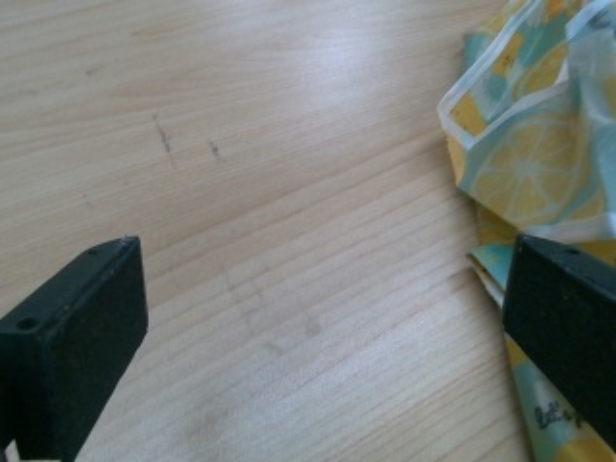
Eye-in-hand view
depth to the spot at pixel (609, 322): 0.071 m
depth to the cloth near (564, 145): 0.148 m
depth to the spot at pixel (4, 220): 0.175 m
depth to the spot at pixel (378, 74): 0.244 m
depth to the spot at pixel (243, 376): 0.144 m
depth to the spot at pixel (305, 256): 0.173 m
viewer distance to the spot at pixel (124, 307): 0.084 m
